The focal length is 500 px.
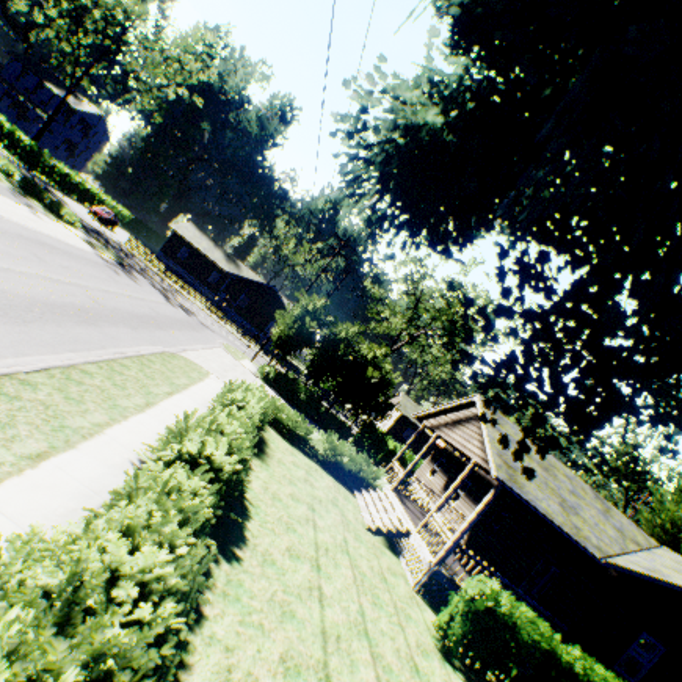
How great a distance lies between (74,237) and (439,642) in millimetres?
29950

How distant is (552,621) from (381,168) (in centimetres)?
1654

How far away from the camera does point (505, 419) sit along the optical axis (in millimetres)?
20478

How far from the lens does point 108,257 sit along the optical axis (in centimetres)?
3395

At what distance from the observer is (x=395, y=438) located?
2616 inches

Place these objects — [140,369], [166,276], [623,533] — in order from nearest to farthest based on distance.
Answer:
1. [140,369]
2. [623,533]
3. [166,276]

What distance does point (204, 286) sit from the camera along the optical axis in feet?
220

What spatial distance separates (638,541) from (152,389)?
19223 mm

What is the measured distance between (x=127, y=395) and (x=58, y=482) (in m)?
5.56

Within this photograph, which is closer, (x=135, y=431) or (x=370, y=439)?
(x=135, y=431)

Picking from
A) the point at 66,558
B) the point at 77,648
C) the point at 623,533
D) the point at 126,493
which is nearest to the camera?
the point at 77,648

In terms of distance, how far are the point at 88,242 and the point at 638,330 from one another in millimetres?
35126

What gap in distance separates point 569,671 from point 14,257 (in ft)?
69.1

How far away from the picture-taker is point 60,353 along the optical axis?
40.5 feet

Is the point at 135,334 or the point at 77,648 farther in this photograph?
the point at 135,334

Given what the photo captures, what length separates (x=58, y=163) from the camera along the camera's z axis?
168 ft

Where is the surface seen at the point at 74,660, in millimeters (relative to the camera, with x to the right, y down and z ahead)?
(-1918, 2296, 3344)

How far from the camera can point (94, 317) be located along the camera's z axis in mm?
17735

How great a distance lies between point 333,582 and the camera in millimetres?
11484

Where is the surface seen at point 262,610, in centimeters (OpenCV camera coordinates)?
(-137, 466, 822)

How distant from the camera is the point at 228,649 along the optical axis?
6.69m

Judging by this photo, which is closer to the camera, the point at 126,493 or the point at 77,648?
the point at 77,648

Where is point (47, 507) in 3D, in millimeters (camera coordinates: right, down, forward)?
(-4043, 2294, 6589)
